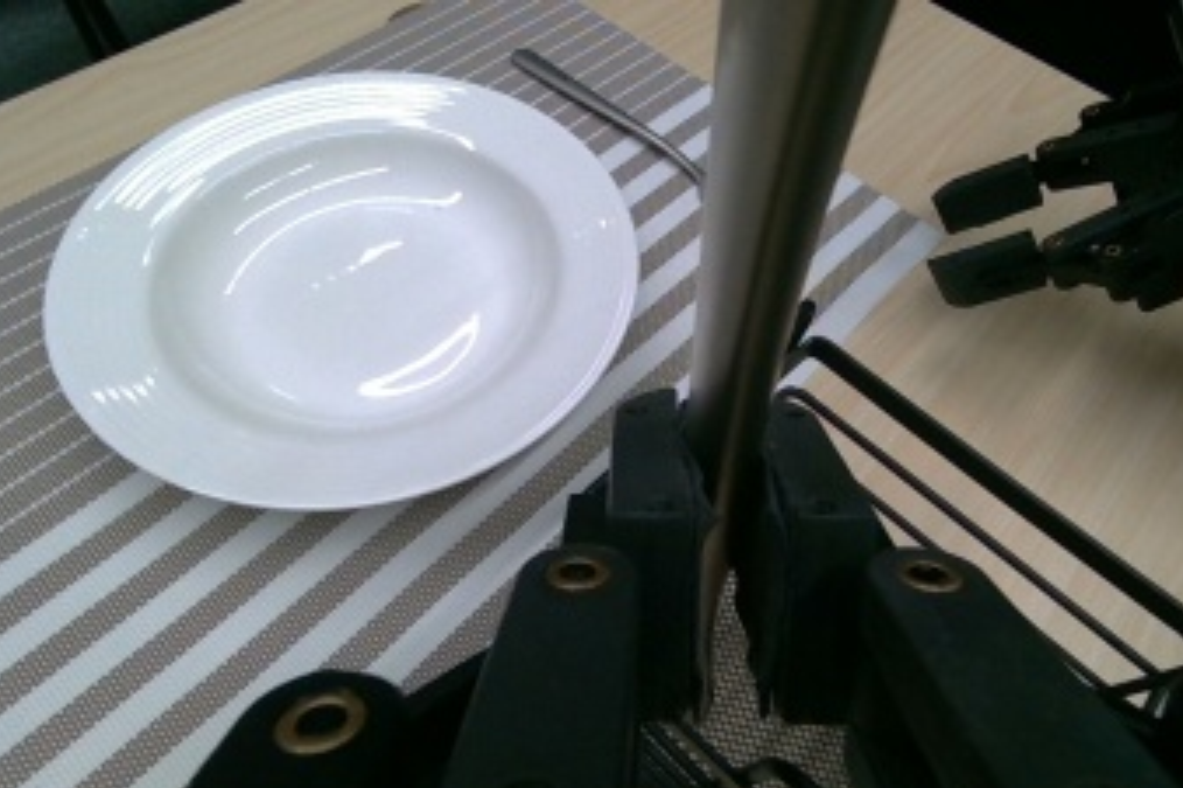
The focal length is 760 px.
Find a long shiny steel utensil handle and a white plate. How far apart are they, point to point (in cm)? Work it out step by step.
Long shiny steel utensil handle: pixel (530, 61), depth ≈ 40.3 cm
White plate: pixel (341, 292), depth ≈ 30.8 cm
Offset in the image plane ≈ 15.2 cm
Depth offset = 40.3 − 30.8 = 9.5 cm
Total distance = √(offset in the image plane² + depth offset²) = √(15.2² + 9.5²) = 17.9 cm
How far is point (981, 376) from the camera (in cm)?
32.8
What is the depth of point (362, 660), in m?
0.245
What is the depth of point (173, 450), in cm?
24.0
